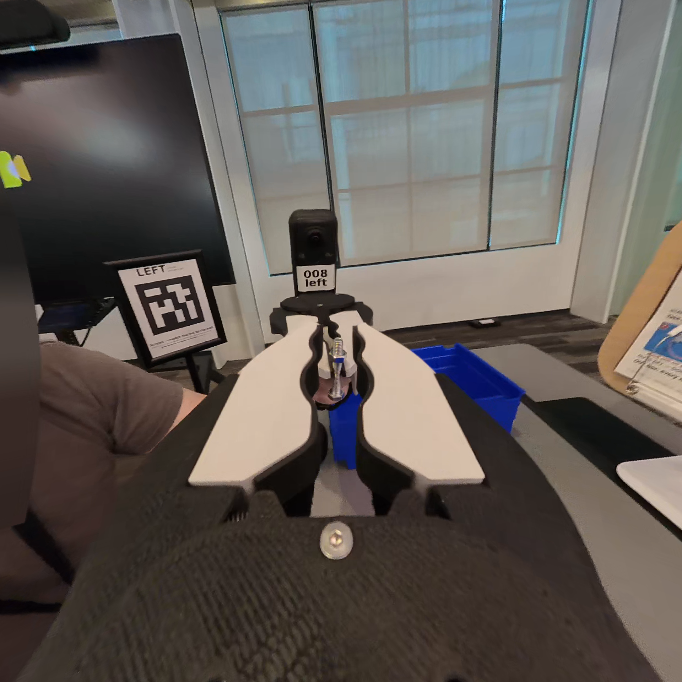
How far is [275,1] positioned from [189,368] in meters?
2.957

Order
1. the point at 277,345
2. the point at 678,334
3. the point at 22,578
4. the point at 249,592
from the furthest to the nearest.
the point at 678,334 → the point at 22,578 → the point at 277,345 → the point at 249,592

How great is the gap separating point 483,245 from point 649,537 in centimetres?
310.7

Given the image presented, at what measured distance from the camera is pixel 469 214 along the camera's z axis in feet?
9.351

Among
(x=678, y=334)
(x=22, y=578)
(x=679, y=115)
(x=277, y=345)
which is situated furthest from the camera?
(x=679, y=115)

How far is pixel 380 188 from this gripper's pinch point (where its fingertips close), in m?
3.002

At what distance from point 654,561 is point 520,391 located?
0.208 meters

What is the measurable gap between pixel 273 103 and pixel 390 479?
3.235 meters

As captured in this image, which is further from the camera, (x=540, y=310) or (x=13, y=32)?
(x=540, y=310)

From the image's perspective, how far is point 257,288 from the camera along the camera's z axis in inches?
113.97

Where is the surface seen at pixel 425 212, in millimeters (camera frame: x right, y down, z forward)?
(838, -1273, 2829)

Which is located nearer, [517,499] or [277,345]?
[517,499]

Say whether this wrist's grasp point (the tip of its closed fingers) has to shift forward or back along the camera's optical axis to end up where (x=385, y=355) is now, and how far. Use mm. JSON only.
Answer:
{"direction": "back", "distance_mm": 41}

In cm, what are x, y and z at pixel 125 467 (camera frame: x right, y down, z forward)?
(-35.0, 20.6, 46.5)

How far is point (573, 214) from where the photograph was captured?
9.229ft

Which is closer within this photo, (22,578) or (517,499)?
(517,499)

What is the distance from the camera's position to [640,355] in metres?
0.349

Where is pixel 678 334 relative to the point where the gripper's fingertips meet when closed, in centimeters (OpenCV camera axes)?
(37.8, -0.1, 17.4)

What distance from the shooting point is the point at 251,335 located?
2.685 metres

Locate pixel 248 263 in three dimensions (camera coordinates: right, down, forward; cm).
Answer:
(-91.2, -76.2, 280.8)

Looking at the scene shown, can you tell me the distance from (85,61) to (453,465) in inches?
72.52

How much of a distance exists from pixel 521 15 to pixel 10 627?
158.54 inches

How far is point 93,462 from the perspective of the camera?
346mm

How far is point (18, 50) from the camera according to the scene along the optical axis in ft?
3.613

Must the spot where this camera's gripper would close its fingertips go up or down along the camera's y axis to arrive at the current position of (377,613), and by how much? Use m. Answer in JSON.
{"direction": "down", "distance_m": 0.047}

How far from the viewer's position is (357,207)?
2786mm

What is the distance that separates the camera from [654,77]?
6.994 feet
